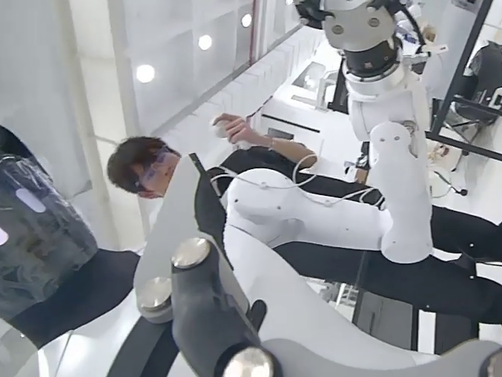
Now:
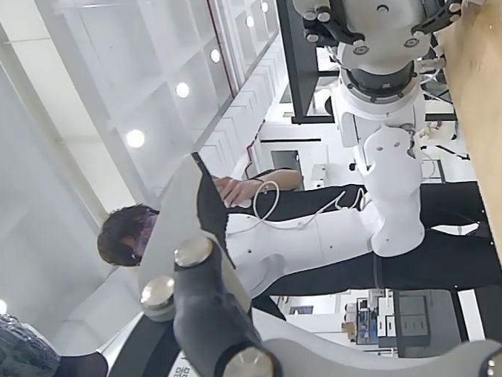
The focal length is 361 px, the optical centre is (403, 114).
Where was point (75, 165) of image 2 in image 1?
[81, 79]
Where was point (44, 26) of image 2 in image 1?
out of view
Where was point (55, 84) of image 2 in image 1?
out of view
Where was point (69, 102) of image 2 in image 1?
[97, 17]
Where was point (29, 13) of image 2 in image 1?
out of view
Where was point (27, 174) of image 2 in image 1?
[35, 72]
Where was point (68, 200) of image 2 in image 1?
[64, 109]
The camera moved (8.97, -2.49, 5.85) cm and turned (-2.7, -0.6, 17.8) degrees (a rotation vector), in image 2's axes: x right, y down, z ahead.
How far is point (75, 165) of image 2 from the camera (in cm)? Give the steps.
Same point in image 1: (81, 79)
Lens distortion: too large to triangulate
Estimated depth ≈ 362.2 cm
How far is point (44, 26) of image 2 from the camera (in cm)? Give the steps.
Same point in image 1: out of view, so can't triangulate
Estimated depth ≈ 324.7 cm
